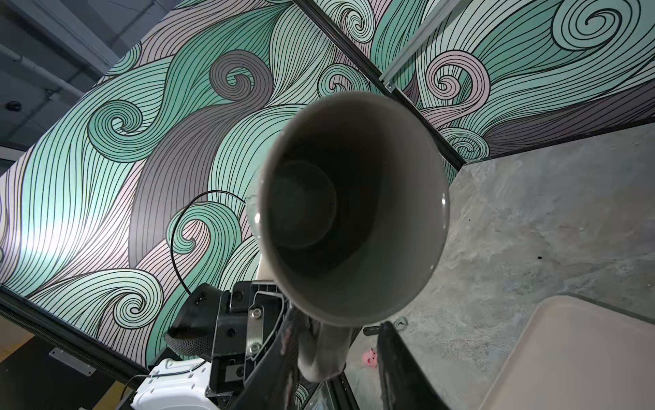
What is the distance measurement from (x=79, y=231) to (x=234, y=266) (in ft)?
1.196

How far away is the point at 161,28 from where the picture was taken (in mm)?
613

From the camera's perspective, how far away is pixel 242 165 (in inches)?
25.87

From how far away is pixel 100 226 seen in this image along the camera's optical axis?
57.0 cm

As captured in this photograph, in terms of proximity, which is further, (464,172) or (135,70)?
(464,172)

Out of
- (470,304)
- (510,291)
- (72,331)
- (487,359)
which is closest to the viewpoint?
(487,359)

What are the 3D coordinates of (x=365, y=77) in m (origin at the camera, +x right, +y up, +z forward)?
(0.103, 0.382, 0.751)

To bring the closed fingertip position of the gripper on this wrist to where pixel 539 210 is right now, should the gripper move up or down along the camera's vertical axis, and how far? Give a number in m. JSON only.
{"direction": "up", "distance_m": 0.037}

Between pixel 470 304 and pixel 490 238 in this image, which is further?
pixel 490 238

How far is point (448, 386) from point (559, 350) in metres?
0.170

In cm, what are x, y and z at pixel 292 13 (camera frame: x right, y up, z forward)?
(-12.5, 53.5, 69.6)

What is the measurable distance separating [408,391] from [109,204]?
0.779 m

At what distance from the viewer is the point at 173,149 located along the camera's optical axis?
0.614m

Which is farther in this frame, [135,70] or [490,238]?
[135,70]

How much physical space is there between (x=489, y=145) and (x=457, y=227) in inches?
10.50

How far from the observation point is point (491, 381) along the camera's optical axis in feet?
1.122

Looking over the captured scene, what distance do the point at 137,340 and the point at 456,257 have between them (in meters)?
0.824

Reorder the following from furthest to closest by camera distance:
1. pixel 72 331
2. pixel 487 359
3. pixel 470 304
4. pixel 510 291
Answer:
pixel 72 331, pixel 470 304, pixel 510 291, pixel 487 359

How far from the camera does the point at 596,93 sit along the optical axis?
1.449ft

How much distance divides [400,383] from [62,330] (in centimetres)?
83.6

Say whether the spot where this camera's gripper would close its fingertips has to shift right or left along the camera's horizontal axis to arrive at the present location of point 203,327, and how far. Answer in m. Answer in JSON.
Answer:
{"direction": "left", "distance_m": 0.131}

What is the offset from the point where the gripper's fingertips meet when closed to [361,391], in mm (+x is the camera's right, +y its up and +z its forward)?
(63, -355, 437)

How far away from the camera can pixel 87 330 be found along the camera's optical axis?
22.08 inches

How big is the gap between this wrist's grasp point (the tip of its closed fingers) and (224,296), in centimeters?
14.1

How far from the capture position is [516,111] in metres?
0.564

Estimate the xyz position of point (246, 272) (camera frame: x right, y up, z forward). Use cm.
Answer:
(-24.7, -18.5, 65.5)

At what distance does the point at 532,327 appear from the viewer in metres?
0.344
